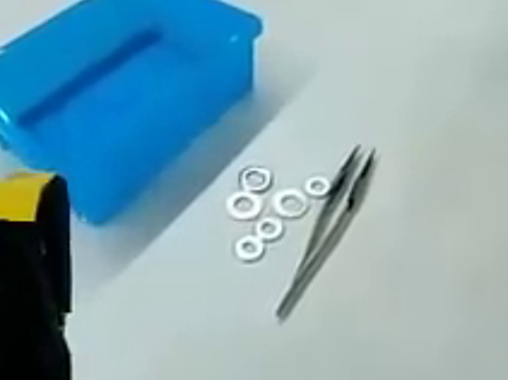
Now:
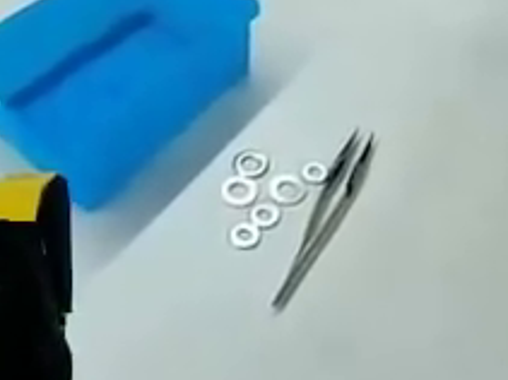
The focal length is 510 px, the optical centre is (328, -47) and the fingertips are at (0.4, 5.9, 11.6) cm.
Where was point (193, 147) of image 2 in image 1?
[199, 163]
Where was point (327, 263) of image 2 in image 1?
[329, 274]
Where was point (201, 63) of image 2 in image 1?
[207, 80]
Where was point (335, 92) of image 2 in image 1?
[339, 108]
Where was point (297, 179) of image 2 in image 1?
[300, 193]
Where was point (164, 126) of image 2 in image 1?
[171, 142]
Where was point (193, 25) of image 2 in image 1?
[200, 42]
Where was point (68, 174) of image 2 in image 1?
[68, 177]
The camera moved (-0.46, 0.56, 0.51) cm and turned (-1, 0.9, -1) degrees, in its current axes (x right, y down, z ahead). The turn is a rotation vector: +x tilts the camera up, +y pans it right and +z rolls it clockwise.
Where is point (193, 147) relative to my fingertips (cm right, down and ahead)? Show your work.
Match in image 1: (199, 163)
Lens distortion: too large to triangulate
Depth ≈ 26.5 cm
Right of the camera ≈ -7.6 cm
Down from the camera ≈ 11.0 cm
From the fingertips = (right, down, depth) − fingertips = (-7.6, 11.0, 26.5) − (0.4, 5.9, 11.6) = (-8.0, 5.1, 14.9) cm
Between the fingers? no
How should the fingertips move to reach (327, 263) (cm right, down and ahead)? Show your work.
Match in image 1: (329, 274)
Lens distortion: too large to triangulate
Depth ≈ 20.8 cm
Right of the camera ≈ -0.1 cm
Down from the camera ≈ 14.6 cm
From the fingertips = (right, down, depth) − fingertips = (-0.1, 14.6, 20.8) − (0.4, 5.9, 11.6) = (-0.5, 8.7, 9.2) cm
Between the fingers? no
